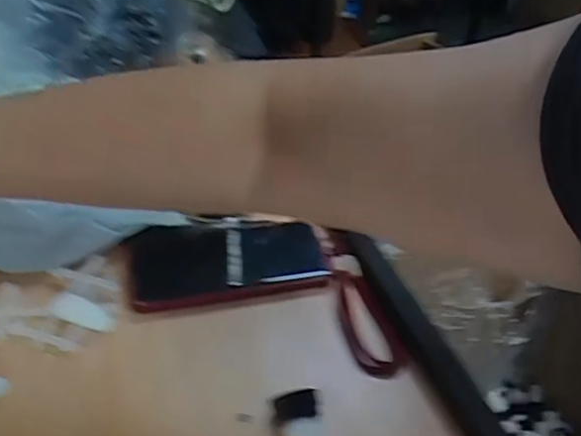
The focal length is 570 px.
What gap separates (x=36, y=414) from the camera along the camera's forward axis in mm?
390

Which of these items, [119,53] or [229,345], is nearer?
[229,345]

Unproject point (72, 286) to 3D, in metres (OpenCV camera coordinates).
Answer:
(-0.176, 0.056, 0.474)

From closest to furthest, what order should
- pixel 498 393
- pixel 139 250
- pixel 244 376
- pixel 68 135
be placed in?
pixel 68 135 → pixel 244 376 → pixel 139 250 → pixel 498 393

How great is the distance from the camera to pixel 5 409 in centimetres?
39.1

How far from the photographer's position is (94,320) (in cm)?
44.4

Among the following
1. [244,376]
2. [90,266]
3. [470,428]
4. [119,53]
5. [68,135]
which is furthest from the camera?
[119,53]

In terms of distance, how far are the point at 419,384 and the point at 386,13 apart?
2325 mm

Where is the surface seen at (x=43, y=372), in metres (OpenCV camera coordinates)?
(-0.175, 0.110, 0.415)

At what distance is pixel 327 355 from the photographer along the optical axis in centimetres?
43.7

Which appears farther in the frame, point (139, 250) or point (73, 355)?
point (139, 250)

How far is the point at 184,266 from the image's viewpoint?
1.890 feet

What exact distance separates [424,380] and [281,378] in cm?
10.6

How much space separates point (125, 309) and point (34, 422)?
0.346 ft

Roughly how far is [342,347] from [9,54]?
1.526ft

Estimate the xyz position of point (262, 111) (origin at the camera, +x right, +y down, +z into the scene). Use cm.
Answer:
(-1.4, -5.3, 28.8)

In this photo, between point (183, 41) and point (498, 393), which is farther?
point (498, 393)

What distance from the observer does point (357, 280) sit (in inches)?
19.30

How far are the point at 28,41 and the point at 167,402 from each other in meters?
0.43

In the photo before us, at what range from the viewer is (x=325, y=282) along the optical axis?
0.49 meters

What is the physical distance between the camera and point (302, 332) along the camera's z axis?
1.490ft

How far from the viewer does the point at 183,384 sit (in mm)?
412

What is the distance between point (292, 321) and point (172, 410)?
11.7 centimetres
